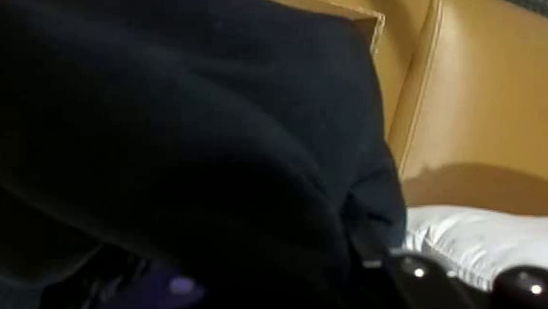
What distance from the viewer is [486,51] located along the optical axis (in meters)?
1.121

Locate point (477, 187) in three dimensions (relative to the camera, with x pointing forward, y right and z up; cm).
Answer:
(114.2, 31.2, -5.2)

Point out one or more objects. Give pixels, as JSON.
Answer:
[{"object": "jersey", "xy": [181, 116]}]

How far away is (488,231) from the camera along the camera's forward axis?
0.950 m

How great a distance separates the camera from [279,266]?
5.01 inches

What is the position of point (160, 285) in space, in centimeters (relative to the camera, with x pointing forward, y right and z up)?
(12.0, -2.0, -2.3)

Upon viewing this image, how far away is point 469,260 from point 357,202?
32.00 inches

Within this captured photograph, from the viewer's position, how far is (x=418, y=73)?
108.3 cm

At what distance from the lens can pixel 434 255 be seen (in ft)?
3.259

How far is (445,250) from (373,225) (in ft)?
2.783

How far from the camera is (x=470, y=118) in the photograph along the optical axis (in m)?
1.123

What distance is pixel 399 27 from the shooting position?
1055mm

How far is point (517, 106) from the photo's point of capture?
45.63 inches
